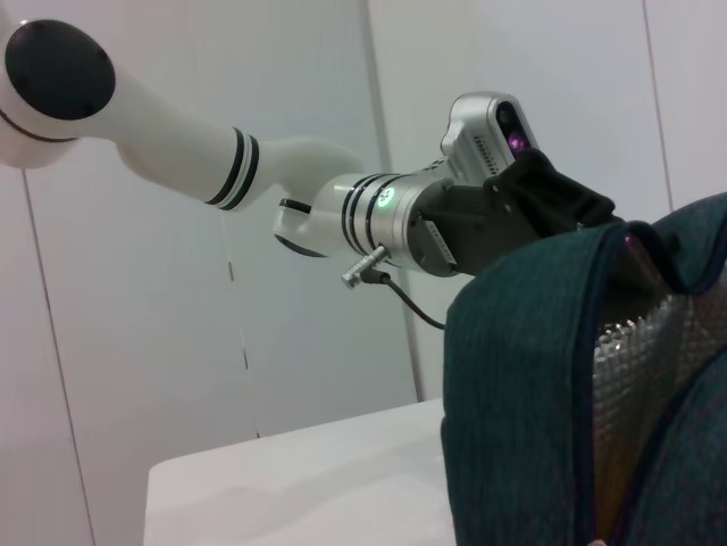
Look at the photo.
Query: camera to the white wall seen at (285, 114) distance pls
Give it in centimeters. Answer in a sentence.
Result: The depth of the white wall seen at (285, 114) is 135.4 centimeters.
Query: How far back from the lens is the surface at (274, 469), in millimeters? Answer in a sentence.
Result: The camera sees the surface at (274, 469) at a depth of 650 millimeters.
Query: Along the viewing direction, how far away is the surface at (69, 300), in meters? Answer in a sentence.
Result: Seen from the camera, the surface at (69, 300) lies at a depth of 1.326 meters.
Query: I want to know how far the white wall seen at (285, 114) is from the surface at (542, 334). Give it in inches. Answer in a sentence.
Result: Taking depth into account, the white wall seen at (285, 114) and the surface at (542, 334) are 48.7 inches apart.
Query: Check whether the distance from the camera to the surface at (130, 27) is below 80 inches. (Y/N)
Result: Y.
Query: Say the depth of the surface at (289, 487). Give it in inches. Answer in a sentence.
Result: From where the picture was taken, the surface at (289, 487) is about 23.6 inches away.
